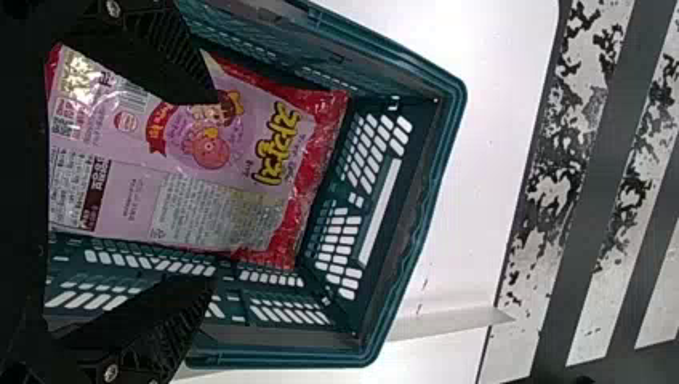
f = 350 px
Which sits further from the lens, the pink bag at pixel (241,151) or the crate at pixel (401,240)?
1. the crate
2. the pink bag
2
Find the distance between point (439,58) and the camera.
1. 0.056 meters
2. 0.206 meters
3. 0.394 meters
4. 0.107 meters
3
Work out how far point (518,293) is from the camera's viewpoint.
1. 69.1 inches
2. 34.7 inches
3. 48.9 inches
1
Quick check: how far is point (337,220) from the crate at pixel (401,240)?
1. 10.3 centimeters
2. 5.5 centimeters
1
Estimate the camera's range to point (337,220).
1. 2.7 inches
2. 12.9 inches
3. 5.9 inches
2
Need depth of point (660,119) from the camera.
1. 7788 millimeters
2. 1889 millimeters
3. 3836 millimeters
2
